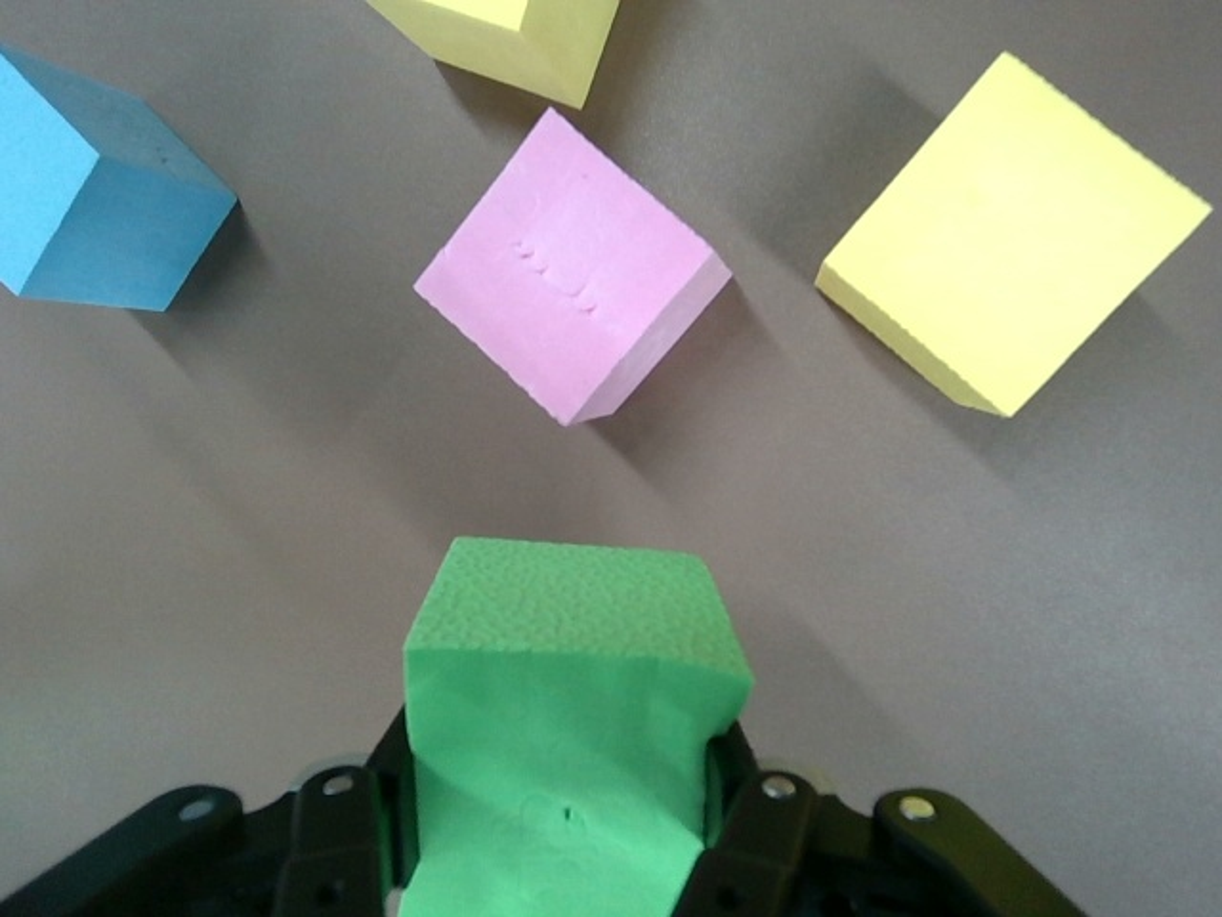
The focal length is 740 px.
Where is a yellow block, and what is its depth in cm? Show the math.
Position in the image: (1024, 220)
Opposite edges: (912, 160), (1100, 322)
Size in pixels = sqrt((1100 - 912)^2 + (322 - 160)^2) = 248 px
Physical size ≈ 5.9 cm
Distance from the camera = focal length * physical size / size in pixels = 740 * 5.9 / 248 = 17.6 cm
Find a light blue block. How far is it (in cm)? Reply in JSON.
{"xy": [111, 209], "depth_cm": 24.8}
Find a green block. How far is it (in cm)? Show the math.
Position in the image: (575, 673)
Opposite edges: (410, 727), (721, 731)
Size in pixels = sqrt((721 - 410)^2 + (731 - 727)^2) = 311 px
Physical size ≈ 5.4 cm
Distance from the camera = focal length * physical size / size in pixels = 740 * 5.4 / 311 = 12.8 cm
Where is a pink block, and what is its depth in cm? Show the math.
Position in the image: (569, 276)
Opposite edges: (495, 360), (643, 189)
Size in pixels = sqrt((643 - 495)^2 + (360 - 189)^2) = 226 px
Physical size ≈ 6.2 cm
Distance from the camera = focal length * physical size / size in pixels = 740 * 6.2 / 226 = 20.3 cm
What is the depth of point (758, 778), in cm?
11.7
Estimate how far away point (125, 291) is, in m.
0.278
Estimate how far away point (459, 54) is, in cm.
24.0
